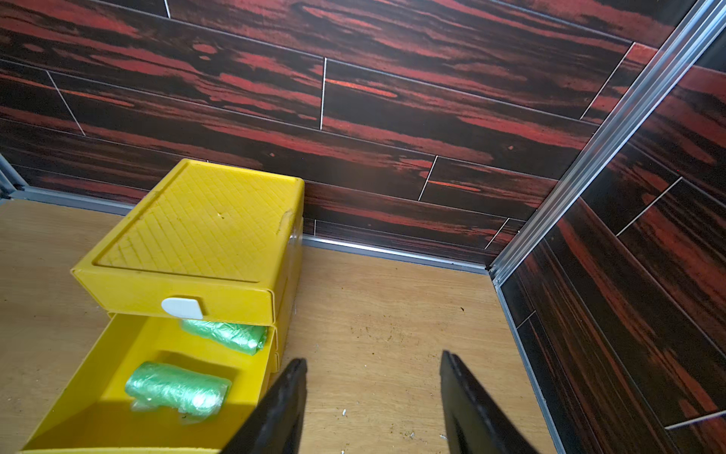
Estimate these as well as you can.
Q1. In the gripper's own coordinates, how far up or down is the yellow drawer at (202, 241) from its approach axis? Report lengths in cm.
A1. Down 6.1 centimetres.

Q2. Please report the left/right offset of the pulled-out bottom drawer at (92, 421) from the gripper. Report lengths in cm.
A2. Left 30.6 centimetres.

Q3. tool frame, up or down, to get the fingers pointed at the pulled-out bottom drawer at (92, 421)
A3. Down.

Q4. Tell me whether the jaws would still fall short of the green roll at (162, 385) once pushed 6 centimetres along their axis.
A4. Yes.

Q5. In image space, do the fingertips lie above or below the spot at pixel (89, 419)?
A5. Above.

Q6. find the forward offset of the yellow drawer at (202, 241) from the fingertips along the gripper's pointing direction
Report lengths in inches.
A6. Around 7.6 inches.

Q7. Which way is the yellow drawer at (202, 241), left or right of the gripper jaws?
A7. Left.

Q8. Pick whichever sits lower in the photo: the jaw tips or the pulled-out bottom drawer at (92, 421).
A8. The pulled-out bottom drawer at (92, 421).

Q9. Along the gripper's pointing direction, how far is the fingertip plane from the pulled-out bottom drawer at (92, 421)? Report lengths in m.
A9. Around 0.096 metres.

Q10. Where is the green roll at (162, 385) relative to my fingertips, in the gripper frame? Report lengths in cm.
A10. Left 23.5 centimetres, then down 19.2 centimetres, then forward 11.8 centimetres.

